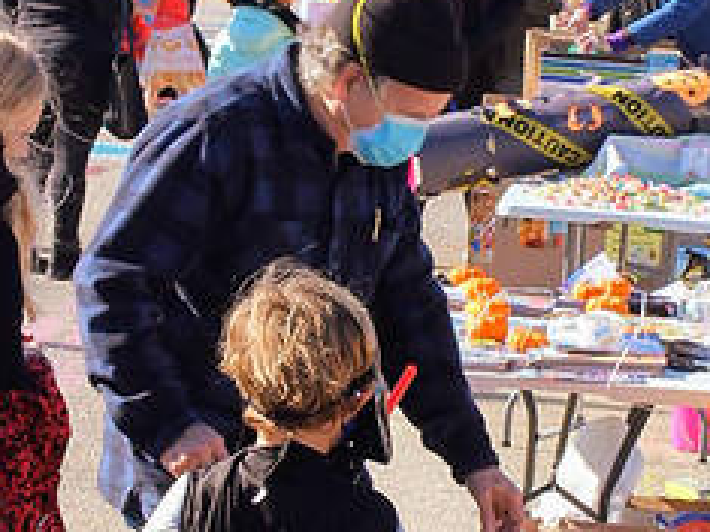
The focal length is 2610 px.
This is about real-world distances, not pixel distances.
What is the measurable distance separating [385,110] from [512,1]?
9.18m

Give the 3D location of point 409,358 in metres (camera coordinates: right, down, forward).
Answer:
(0.11, 0.19, 5.30)

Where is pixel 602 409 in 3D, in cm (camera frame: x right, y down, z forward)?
(96, 56, 1019)

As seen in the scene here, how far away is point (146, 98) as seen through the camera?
15.9 m

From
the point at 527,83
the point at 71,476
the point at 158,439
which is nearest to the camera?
the point at 158,439

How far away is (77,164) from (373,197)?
23.3ft

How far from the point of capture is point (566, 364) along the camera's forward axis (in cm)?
686

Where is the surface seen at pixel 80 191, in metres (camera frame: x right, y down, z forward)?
(-1.25, -0.34, 11.97)

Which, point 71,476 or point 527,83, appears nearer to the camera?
point 71,476

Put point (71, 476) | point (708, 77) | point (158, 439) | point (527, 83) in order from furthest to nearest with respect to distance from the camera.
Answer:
point (527, 83) > point (708, 77) > point (71, 476) > point (158, 439)

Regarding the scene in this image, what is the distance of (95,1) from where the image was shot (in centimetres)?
1202

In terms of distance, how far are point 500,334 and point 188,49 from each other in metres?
9.11

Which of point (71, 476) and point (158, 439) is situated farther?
point (71, 476)

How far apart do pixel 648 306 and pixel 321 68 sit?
120 inches

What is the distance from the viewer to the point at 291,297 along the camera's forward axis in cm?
446

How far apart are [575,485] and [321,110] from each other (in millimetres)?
2610

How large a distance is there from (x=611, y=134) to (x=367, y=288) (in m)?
6.19

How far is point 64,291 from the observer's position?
11.8m

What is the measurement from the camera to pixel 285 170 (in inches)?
192

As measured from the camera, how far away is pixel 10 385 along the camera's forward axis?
4913 millimetres

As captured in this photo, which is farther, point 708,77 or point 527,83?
point 527,83

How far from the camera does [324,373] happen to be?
4.39 meters

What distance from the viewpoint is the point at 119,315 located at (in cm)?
479
